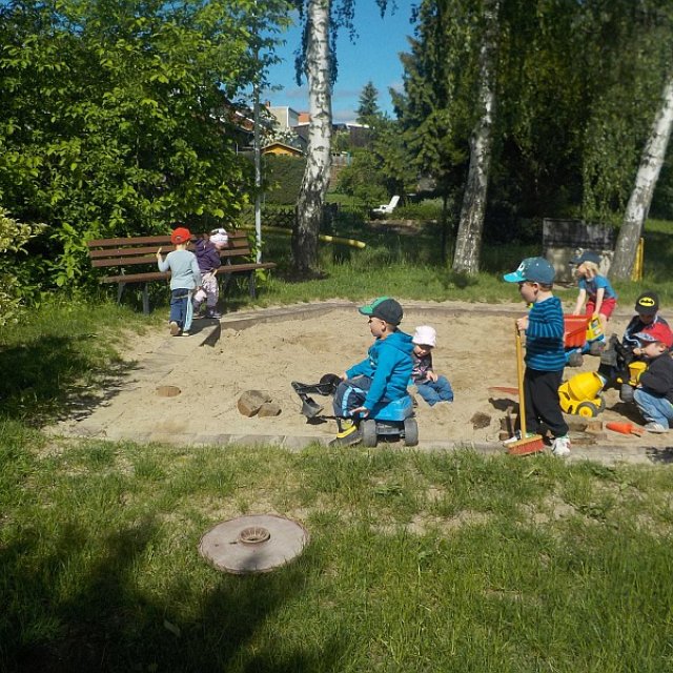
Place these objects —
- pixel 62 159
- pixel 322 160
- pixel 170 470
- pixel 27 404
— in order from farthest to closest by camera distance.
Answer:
1. pixel 322 160
2. pixel 62 159
3. pixel 27 404
4. pixel 170 470

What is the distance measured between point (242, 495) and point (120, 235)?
6661mm

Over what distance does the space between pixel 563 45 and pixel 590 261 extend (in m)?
6.34

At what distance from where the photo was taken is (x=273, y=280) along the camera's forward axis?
503 inches

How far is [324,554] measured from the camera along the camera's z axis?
12.3 ft

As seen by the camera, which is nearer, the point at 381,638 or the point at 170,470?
the point at 381,638

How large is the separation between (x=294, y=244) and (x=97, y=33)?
5077 mm

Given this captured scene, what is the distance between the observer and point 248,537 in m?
3.94

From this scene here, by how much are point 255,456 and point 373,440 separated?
3.16 feet

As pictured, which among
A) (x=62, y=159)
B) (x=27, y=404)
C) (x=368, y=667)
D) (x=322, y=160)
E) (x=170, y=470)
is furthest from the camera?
(x=322, y=160)

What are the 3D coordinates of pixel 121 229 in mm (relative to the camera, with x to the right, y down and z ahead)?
(-3052, -1515, 10055)

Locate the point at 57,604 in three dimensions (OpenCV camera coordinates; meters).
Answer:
(-1.31, 1.25, 3.31)

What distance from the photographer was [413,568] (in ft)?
11.9

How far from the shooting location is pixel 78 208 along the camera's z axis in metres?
9.61

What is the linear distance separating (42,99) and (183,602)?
821cm

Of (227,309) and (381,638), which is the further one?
(227,309)

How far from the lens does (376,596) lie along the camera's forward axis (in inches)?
135

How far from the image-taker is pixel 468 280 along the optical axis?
13.1 m

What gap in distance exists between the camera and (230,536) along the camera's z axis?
3967 mm

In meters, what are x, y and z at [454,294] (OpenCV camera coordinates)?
(1.99, -0.70, 11.91)

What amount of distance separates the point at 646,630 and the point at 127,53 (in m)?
9.53

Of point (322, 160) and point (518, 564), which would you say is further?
point (322, 160)

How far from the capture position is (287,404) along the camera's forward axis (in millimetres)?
6691
